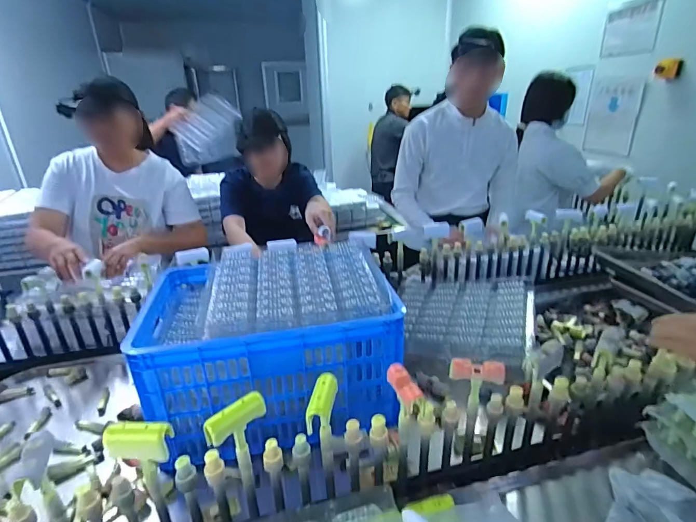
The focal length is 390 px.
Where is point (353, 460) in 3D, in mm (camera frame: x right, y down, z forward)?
(8, 301, 589)

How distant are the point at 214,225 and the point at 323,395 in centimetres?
161.2

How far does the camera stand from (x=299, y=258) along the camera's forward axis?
2.933 feet

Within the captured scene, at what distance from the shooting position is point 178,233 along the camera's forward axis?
4.482ft

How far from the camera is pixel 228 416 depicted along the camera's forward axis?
49.8 cm

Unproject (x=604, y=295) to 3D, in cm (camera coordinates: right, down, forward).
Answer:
(82.3, 11.0, 125.1)

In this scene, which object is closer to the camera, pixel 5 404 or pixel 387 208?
pixel 5 404

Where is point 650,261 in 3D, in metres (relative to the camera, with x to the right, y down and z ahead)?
(0.971, 0.002, 1.254)

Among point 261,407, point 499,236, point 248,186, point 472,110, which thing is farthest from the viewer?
point 248,186

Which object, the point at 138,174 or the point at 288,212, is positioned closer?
the point at 138,174

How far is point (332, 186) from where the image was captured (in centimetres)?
202.8

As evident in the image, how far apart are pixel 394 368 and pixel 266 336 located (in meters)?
0.226

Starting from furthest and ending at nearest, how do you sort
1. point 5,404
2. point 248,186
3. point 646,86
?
point 646,86 > point 248,186 > point 5,404

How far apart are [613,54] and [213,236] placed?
223.2 centimetres

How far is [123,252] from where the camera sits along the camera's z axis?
3.971ft

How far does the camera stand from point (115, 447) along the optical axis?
467mm

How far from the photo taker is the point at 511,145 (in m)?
1.514

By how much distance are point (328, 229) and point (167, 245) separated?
1.986 ft

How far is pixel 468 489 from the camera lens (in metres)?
0.624

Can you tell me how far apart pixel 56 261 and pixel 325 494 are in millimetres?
908

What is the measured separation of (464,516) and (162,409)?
1.716ft

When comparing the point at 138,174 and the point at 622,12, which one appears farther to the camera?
the point at 622,12

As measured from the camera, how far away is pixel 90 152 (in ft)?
4.381
